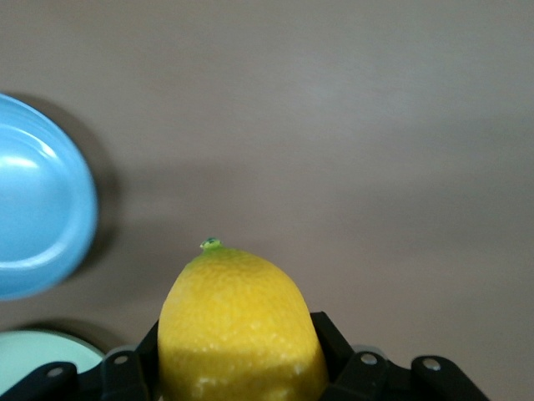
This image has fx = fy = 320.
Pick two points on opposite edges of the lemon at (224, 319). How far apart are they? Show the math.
Physical size ≈ 5.6 cm
Edges: (159, 319), (310, 319)
Size in pixels = 310 - 159 = 151 px
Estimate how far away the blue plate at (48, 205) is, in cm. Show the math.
Physical size ≈ 16.4 cm
Edges: (48, 119), (48, 287)
Size in pixels = 287 - 119 = 168 px
Depth = focal length * physical size / size in pixels = 320 * 16.4 / 168 = 31.2 cm
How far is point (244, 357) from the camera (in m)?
0.099
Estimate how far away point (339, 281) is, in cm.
35.9
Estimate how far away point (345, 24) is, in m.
0.306
